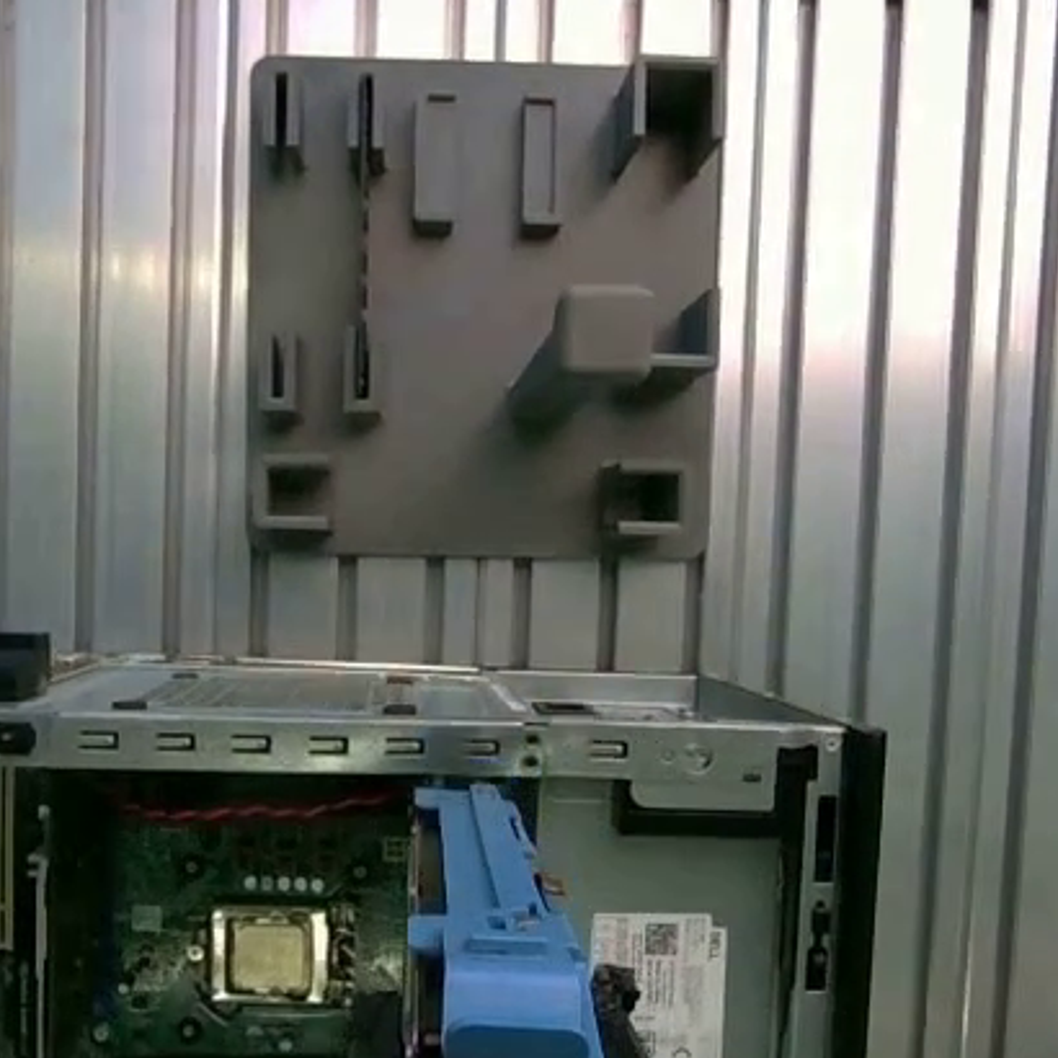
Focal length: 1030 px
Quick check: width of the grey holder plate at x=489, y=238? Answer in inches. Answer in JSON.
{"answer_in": 7.8}
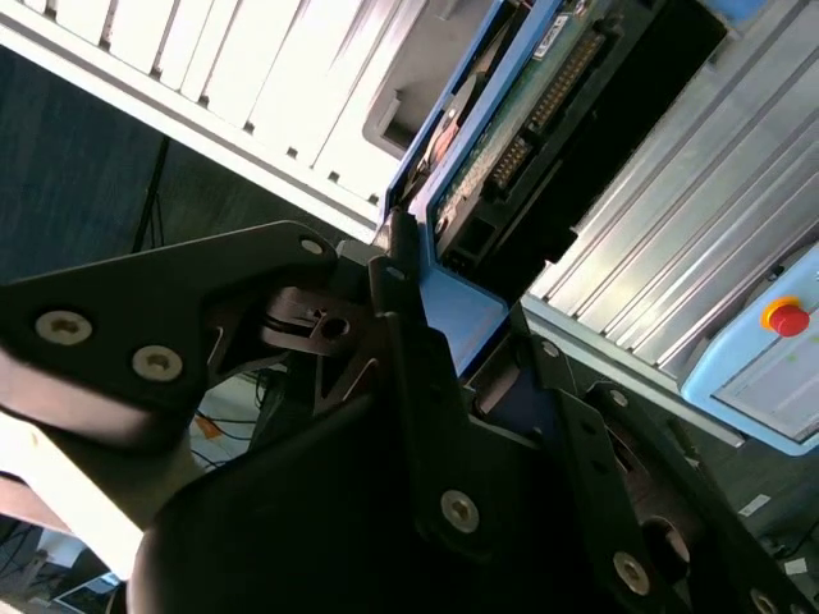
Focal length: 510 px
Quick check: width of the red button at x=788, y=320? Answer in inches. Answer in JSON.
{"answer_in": 1.1}
